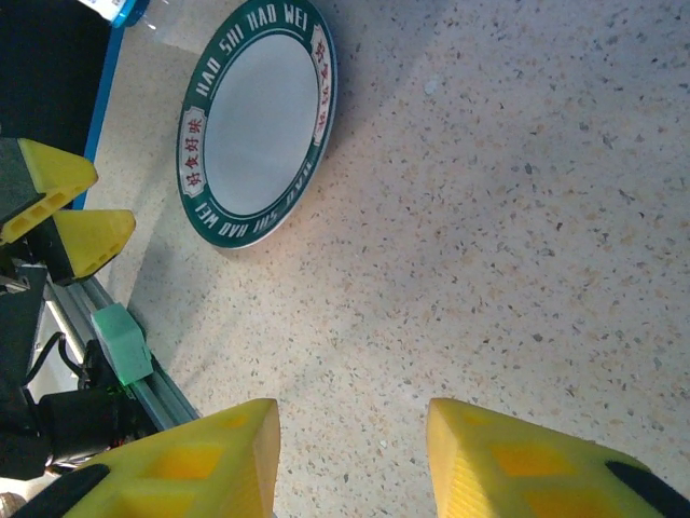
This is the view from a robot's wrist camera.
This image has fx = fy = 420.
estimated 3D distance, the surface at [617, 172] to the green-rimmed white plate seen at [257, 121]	9.3 in
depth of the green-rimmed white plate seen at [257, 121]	12.2 in
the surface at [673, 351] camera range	5.9 in
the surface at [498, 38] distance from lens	7.9 in
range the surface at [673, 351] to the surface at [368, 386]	5.5 in
